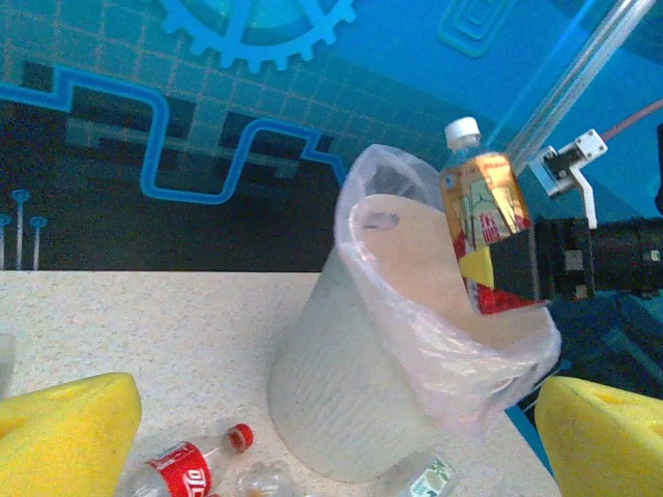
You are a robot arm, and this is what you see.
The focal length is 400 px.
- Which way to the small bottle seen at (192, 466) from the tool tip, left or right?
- left
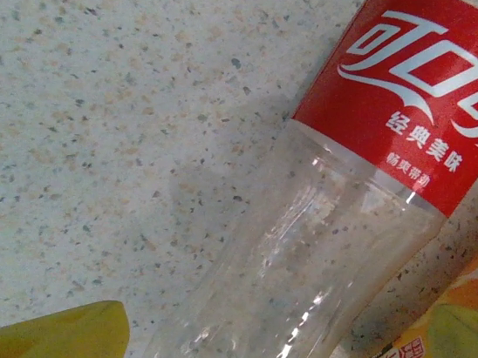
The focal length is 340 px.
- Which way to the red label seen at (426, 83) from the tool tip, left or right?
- right
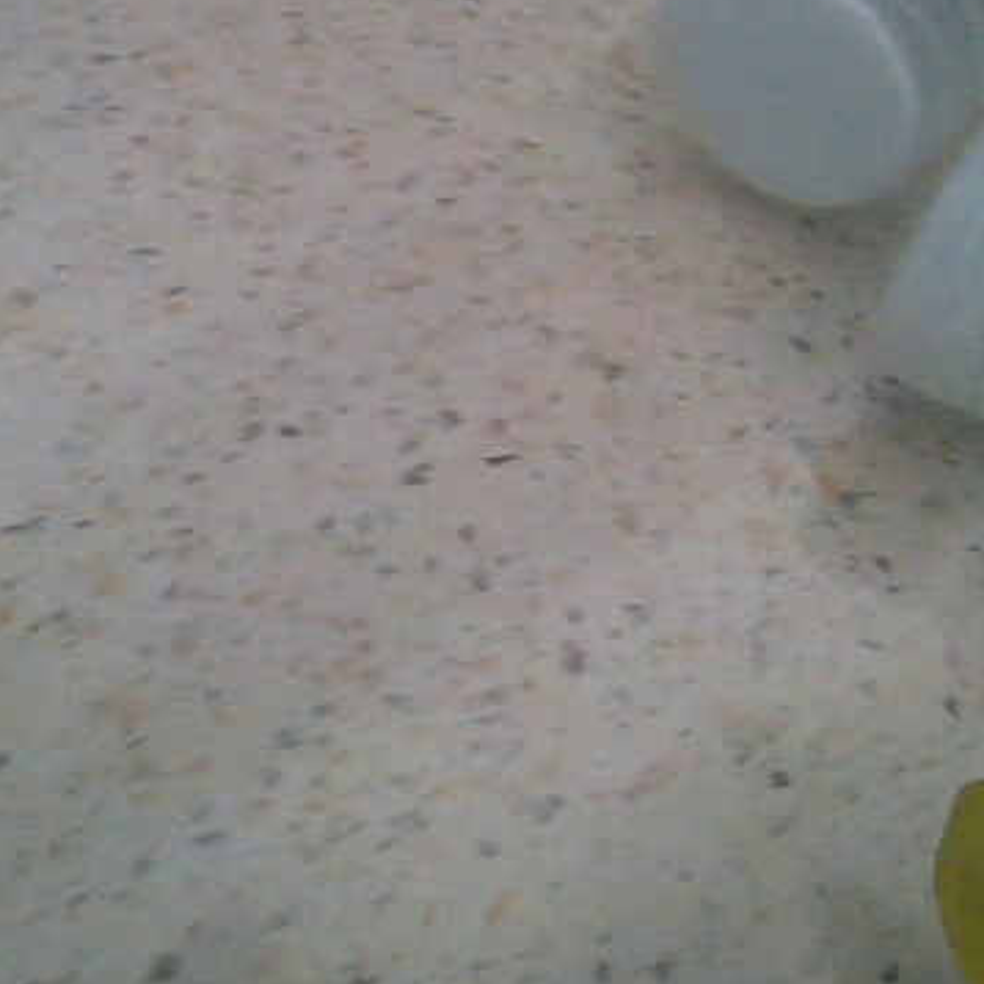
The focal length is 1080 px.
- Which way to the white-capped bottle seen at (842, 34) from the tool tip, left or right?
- right
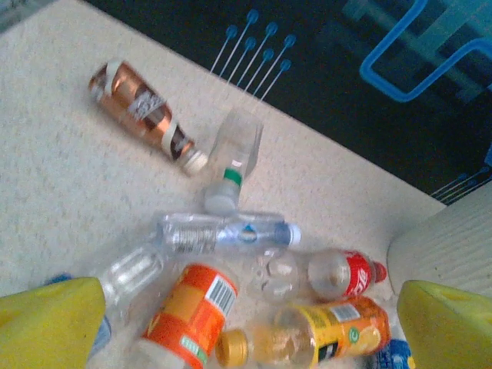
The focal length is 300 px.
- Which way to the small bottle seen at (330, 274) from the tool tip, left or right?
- right
